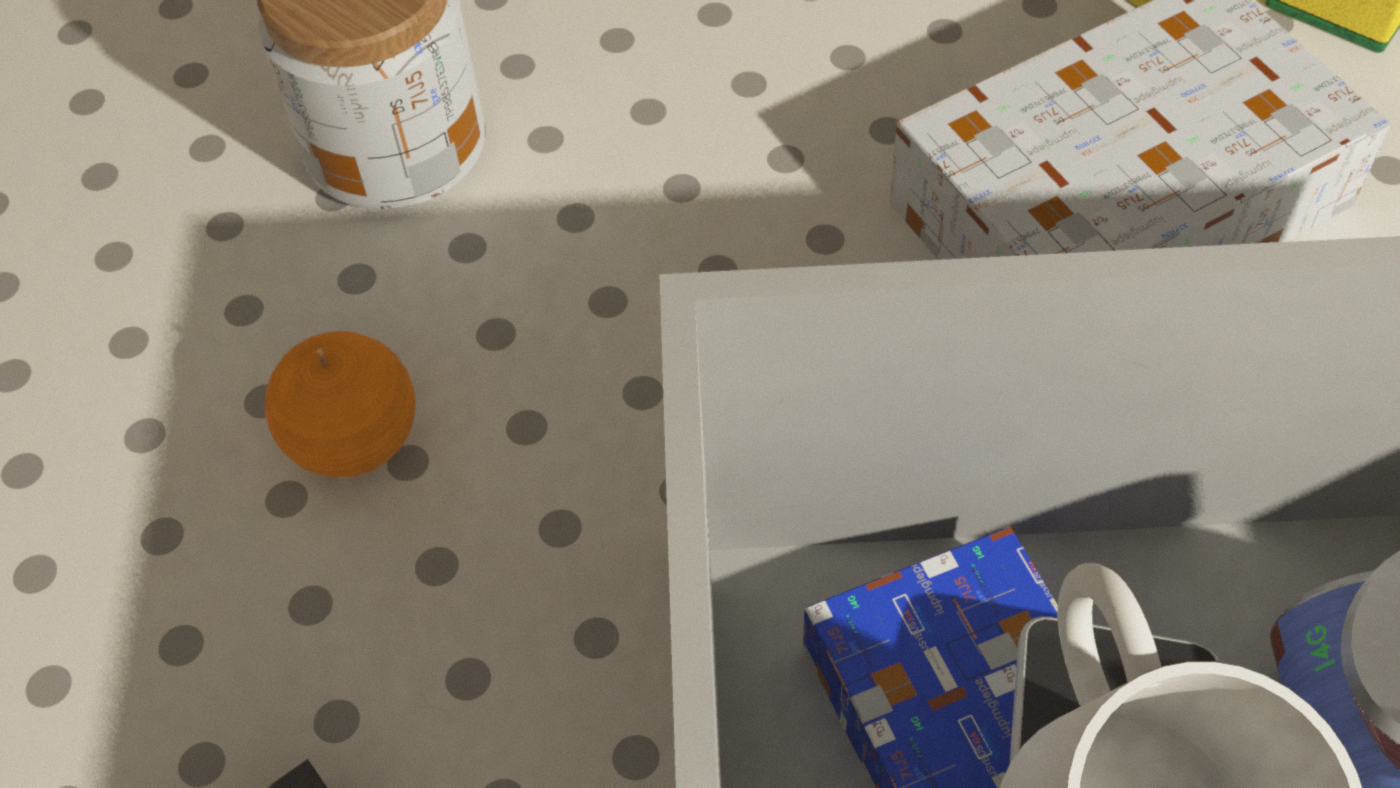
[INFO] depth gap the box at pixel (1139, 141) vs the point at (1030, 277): 18.1 cm
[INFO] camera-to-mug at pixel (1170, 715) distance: 49.2 cm
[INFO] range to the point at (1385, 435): 60.2 cm
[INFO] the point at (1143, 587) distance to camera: 64.0 cm
